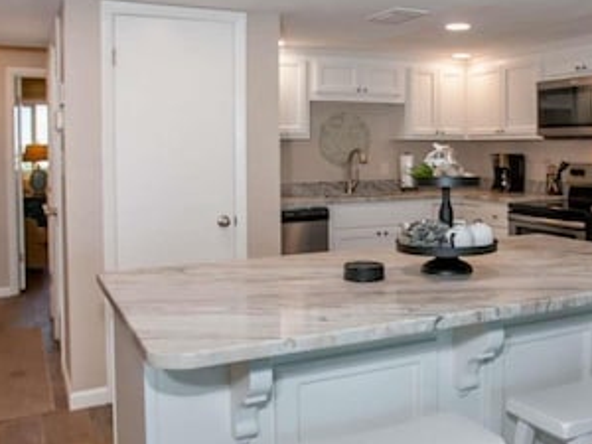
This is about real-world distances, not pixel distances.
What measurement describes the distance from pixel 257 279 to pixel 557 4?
102 inches

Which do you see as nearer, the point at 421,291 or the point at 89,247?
the point at 421,291

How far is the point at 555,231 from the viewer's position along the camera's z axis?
504 centimetres

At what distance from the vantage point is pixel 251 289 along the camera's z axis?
224 centimetres

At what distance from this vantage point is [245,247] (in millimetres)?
4546

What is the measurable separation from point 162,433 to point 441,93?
5.11 meters

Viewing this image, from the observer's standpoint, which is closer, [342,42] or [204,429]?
[204,429]

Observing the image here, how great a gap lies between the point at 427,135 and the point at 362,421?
4.75 metres

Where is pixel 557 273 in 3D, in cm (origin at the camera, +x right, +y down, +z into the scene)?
(81, 16, 239)

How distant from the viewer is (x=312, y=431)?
2.06 meters

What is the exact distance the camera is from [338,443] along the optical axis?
1898 mm

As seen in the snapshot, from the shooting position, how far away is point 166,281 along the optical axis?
2.38m

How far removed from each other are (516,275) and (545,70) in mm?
3620

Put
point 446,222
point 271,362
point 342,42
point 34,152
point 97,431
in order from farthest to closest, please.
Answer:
point 34,152 → point 342,42 → point 97,431 → point 446,222 → point 271,362

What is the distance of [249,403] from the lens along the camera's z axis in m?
1.90

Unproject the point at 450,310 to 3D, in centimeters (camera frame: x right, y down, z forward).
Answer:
(38, 21, 190)

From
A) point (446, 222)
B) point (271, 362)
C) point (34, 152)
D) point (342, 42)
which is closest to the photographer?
point (271, 362)

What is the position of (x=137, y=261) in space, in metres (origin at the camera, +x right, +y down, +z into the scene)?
(-0.82, 0.22, 4.38)

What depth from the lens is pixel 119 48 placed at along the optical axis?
4.27 meters

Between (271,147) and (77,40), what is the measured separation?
1091 millimetres

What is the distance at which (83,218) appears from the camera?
4.26 metres

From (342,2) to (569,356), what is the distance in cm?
244
